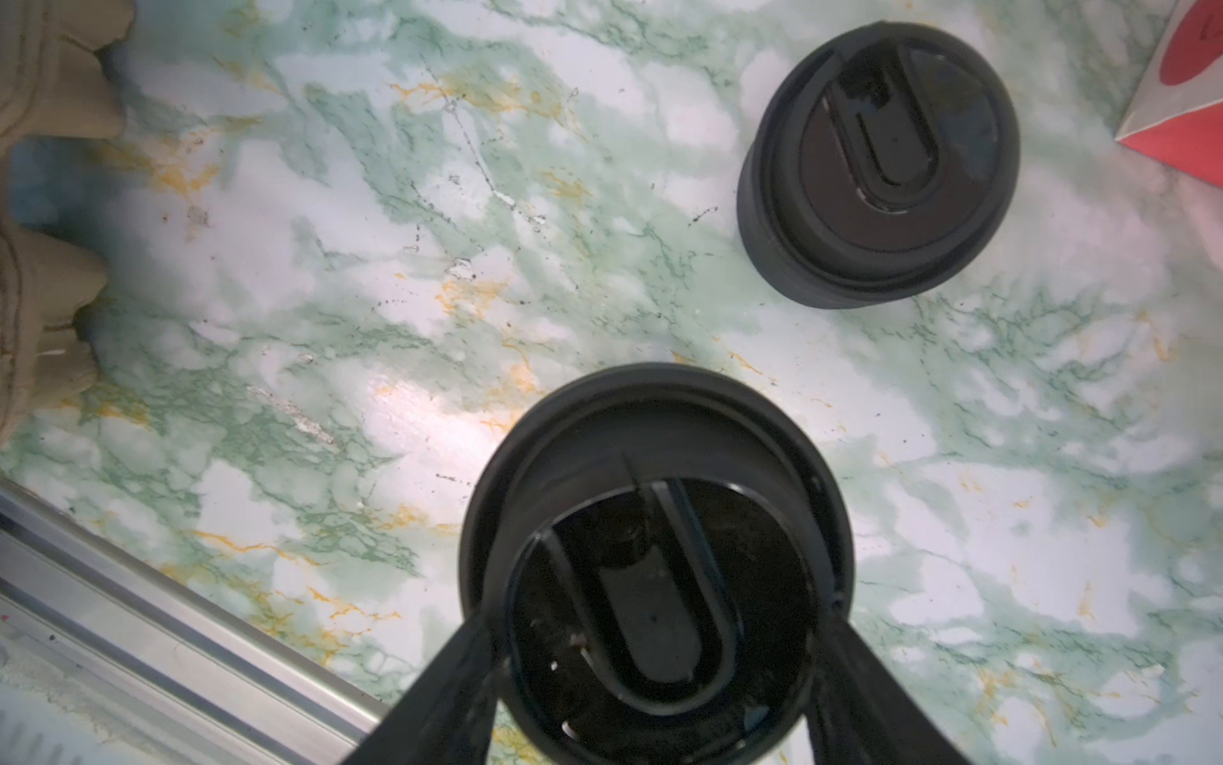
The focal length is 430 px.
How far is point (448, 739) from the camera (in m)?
0.07
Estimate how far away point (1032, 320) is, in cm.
19.6
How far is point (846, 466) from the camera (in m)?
0.20
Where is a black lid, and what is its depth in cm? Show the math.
Position in the image: (881, 168)
Edges: (762, 122), (1001, 219)
Size in the image = √((1001 − 762)² + (219 − 122)²) = 258 px
True size ≈ 8.5 cm
Depth = focal length × true size / size in the image = 430 × 8.5 / 258 = 14.2 cm
